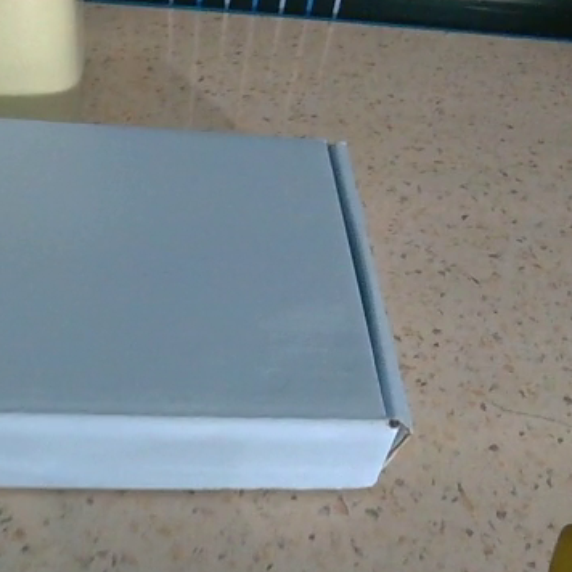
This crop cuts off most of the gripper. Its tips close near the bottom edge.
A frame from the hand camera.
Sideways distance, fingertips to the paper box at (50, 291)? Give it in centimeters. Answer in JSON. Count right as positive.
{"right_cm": -5.7}

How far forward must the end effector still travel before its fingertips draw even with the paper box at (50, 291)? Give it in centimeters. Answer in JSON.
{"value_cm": 10.6}

